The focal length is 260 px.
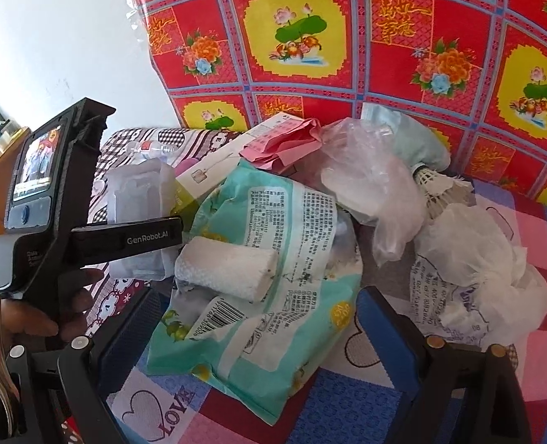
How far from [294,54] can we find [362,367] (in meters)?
0.315

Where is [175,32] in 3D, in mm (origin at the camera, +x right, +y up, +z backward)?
(-124, 247, -247)

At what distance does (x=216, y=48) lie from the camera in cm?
26.0

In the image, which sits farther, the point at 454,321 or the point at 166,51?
the point at 166,51

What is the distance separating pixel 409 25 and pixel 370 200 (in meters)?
0.183

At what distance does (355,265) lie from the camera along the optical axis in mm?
197

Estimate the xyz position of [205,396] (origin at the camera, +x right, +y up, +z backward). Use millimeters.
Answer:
(-53, -144, -169)

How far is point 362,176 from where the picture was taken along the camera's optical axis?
0.690ft

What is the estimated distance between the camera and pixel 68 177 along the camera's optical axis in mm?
107

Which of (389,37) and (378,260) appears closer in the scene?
(378,260)

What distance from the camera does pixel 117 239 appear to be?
144 millimetres

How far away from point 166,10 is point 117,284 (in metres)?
0.342

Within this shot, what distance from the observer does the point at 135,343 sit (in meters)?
0.081

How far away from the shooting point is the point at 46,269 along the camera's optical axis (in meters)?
0.089

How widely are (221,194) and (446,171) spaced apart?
0.927ft

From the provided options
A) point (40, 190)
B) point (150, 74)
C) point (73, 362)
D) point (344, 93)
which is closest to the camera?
point (73, 362)

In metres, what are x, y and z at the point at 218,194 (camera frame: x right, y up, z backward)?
(-0.051, 0.026, -0.235)

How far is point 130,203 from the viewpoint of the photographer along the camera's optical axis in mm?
217

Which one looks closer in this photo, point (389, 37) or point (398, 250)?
point (398, 250)

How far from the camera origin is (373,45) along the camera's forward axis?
202 mm

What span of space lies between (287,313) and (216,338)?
0.173 ft

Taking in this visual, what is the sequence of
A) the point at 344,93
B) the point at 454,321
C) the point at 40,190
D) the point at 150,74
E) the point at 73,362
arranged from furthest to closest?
the point at 150,74 > the point at 344,93 > the point at 454,321 > the point at 40,190 > the point at 73,362

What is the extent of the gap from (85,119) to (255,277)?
16.2 cm
